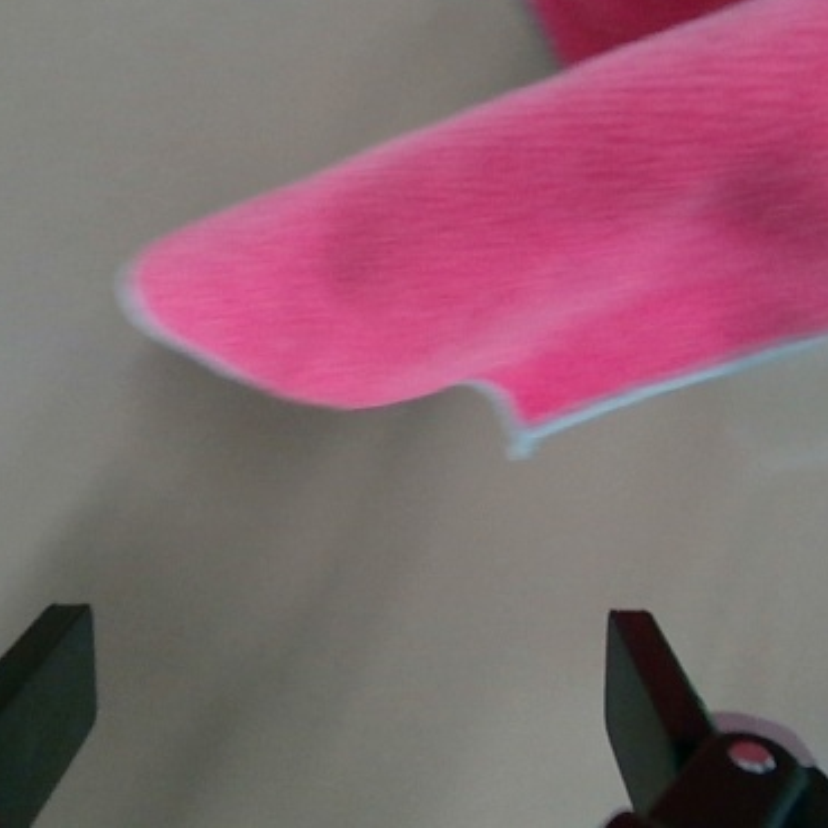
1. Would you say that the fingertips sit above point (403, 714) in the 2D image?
Yes.
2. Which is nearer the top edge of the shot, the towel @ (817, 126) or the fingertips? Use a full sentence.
The towel @ (817, 126) is nearer the top of the shot than the fingertips.
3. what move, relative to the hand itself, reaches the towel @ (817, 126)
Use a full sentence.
For the tool tip to get to the towel @ (817, 126), move it 0.120m to the right, 0.102m up and 0.077m forward.
